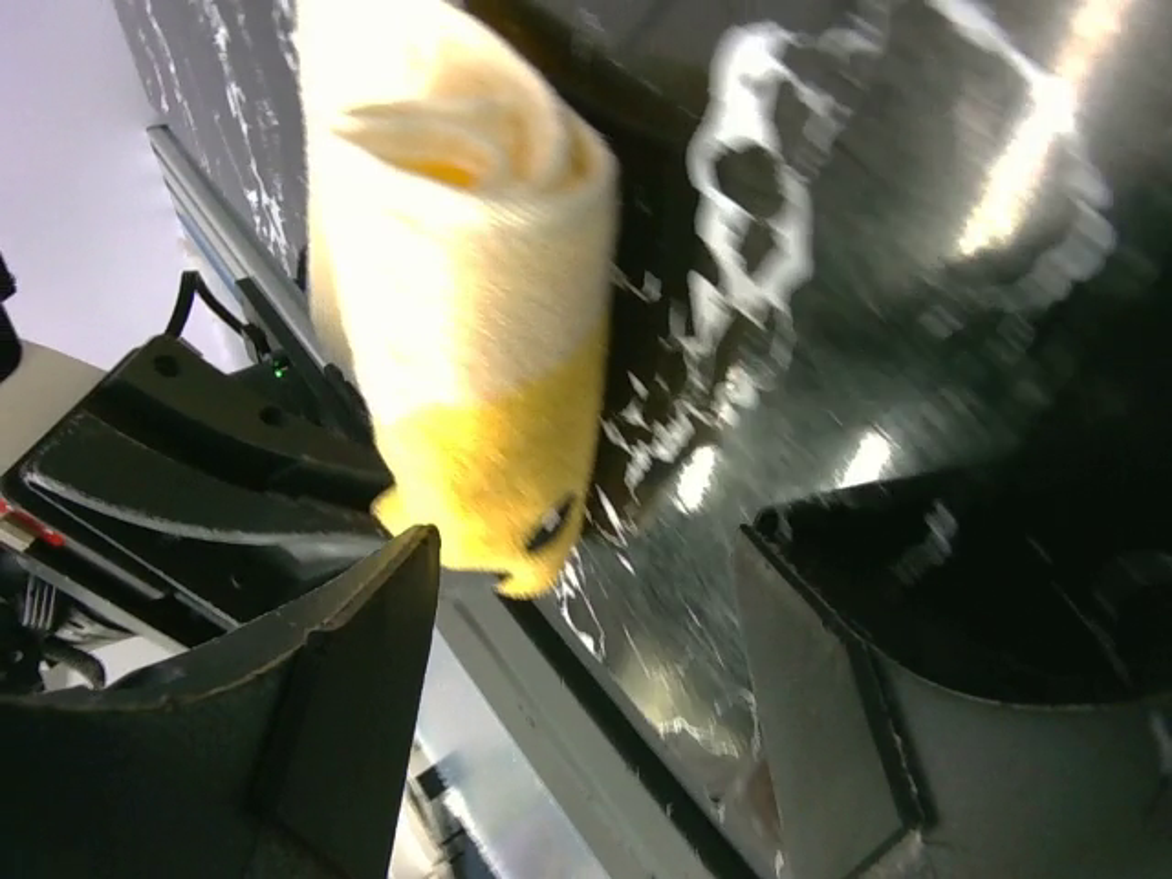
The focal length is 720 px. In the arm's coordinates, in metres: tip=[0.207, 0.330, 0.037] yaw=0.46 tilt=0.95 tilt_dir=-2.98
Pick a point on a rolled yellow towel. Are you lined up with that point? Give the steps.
Rolled yellow towel: at (467, 293)
Where the gripper would land if lowered vertically: (683, 489)
Offset right in the picture ~ -0.020 m
Offset up in the picture ~ 0.050 m
Picture right, in the arm's axes = (cos(yaw), sin(yaw)) = (cos(0.46), sin(0.46)) = (0.896, 0.444)
Picture up, in the arm's axes = (-sin(yaw), cos(yaw)) = (-0.444, 0.896)
Move = offset right * picture right + offset up * picture up = -0.020 * (0.896, 0.444) + 0.050 * (-0.444, 0.896) = (-0.040, 0.036) m
Target = tip + move = (0.207, 0.330) + (-0.040, 0.036) = (0.167, 0.366) m
Length of the move = sqrt((-0.040)**2 + 0.036**2) = 0.054 m
Lined up (within 0.02 m)? 0.054 >= 0.02, so no
